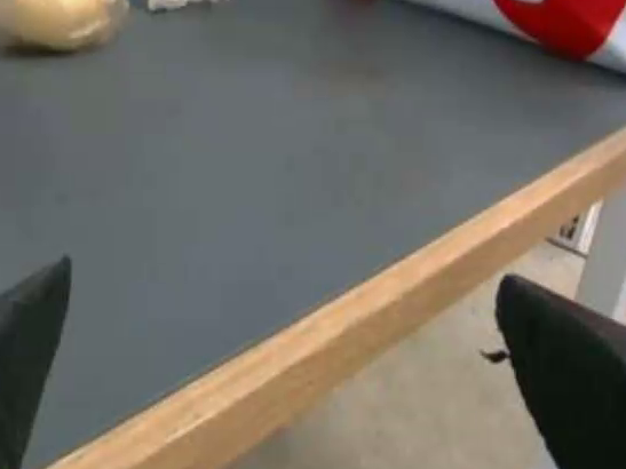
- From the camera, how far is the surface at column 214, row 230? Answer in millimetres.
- About 232 millimetres.
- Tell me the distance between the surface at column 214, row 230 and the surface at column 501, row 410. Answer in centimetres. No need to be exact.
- About 114 centimetres.
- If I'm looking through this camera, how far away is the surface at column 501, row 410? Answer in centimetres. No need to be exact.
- The camera is 124 centimetres from the surface at column 501, row 410.
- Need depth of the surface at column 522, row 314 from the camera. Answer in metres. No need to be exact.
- That's 0.12 metres.
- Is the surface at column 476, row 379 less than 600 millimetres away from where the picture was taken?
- no
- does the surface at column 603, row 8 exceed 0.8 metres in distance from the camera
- no
